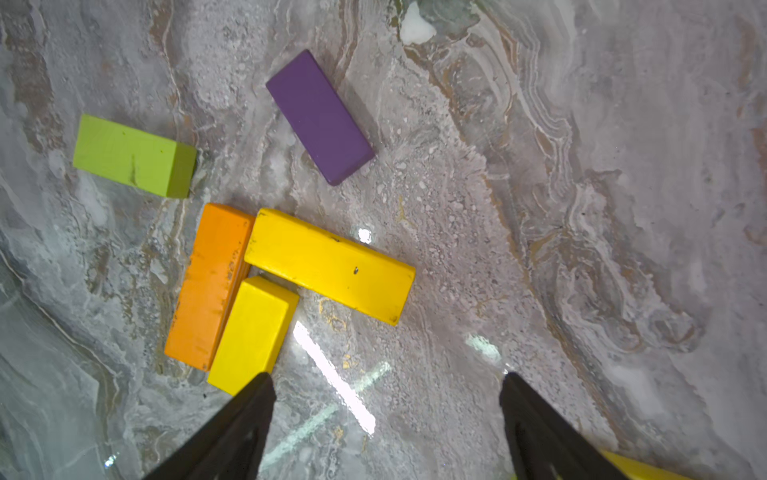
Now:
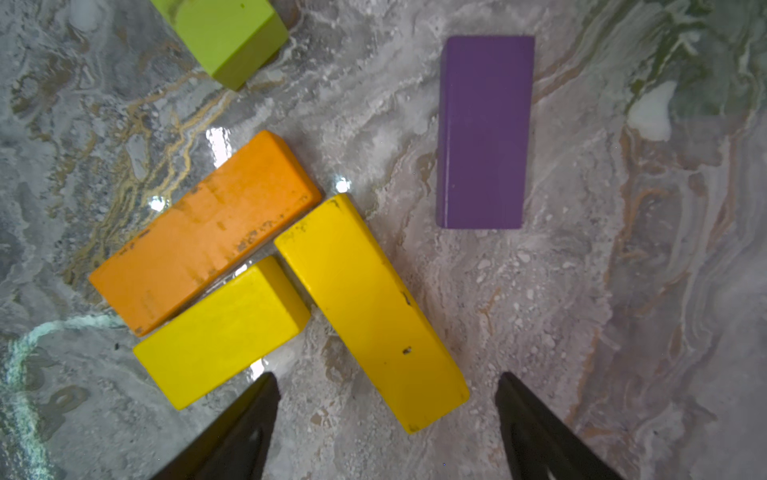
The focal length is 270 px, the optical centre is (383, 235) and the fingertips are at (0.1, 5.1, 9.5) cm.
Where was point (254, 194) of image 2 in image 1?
[219, 242]
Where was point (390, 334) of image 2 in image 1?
[338, 267]
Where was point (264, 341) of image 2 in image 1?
[274, 324]
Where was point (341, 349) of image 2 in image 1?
[331, 305]
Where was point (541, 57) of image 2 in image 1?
[330, 51]
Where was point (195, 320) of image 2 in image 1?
[229, 338]
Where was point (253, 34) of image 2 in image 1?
[173, 160]
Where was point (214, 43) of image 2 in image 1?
[158, 179]
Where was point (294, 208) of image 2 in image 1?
[243, 233]
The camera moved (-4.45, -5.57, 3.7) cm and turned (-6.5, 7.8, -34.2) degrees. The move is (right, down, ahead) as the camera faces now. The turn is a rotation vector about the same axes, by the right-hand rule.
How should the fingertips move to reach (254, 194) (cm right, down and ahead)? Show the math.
Match in image 1: (219, 242)
Lens distortion: small
Without the rotation = (219, 242) rotated by (6.5, -7.8, 34.2) degrees = (199, 96)
Shift in y = 96 - 194 = -98 px
Pixels from centre = 96 - 235 = -139 px
Depth = (focal length · move down - pixels from centre · move ahead) / shift = (270 · (-5.57) - (-139) · 3.7) / (-98) = (-1503.9 - (-514.3)) / (-98) = -989.6 / (-98) = 10.1 cm
Right of the camera = (x - centre x) · depth / focal length = (254 - 383) · 10.1 / 270 = -4.8 cm
Down from the camera = (y - centre y) · depth / focal length = (194 - 235) · 10.1 / 270 = -1.5 cm
Offset = (right, down, depth) - fingertips = (-4.8, -1.5, 10.1) - (0.1, 5.1, 9.5) = (-4.9, -6.6, 0.6) cm
Between the fingers? no
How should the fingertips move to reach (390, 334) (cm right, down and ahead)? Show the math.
Match in image 1: (338, 267)
Lens distortion: small
Without the rotation = (338, 267) rotated by (6.5, -7.8, 34.2) degrees = (300, 196)
Shift in y = 196 - 334 = -138 px
Pixels from centre = 196 - 235 = -39 px
Depth = (focal length · move down - pixels from centre · move ahead) / shift = (270 · (-5.57) - (-39) · 3.7) / (-138) = (-1503.9 - (-144.3)) / (-138) = -1359.6 / (-138) = 9.9 cm
Right of the camera ≈ 0.3 cm
Down from the camera ≈ 3.4 cm
Offset = (right, down, depth) - fingertips = (0.3, 3.4, 9.9) - (0.1, 5.1, 9.5) = (0.2, -1.7, 0.4) cm
Between the fingers? maybe
